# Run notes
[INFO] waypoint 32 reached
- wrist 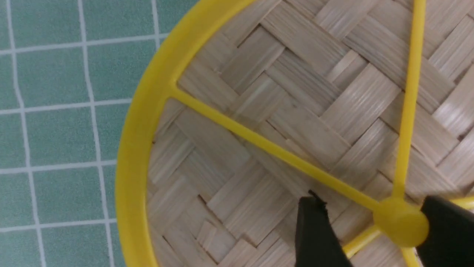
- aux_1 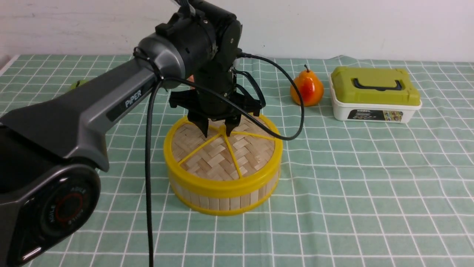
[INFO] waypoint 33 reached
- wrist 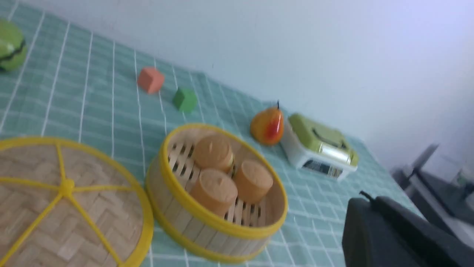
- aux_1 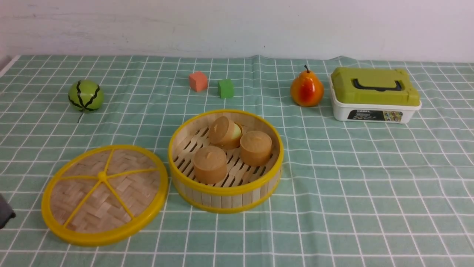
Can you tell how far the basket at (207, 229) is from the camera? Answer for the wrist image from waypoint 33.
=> 0.426m
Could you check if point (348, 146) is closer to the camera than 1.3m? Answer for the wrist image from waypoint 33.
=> yes
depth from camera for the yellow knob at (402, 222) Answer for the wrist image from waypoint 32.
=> 0.112m
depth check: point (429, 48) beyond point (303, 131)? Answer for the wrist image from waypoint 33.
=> yes
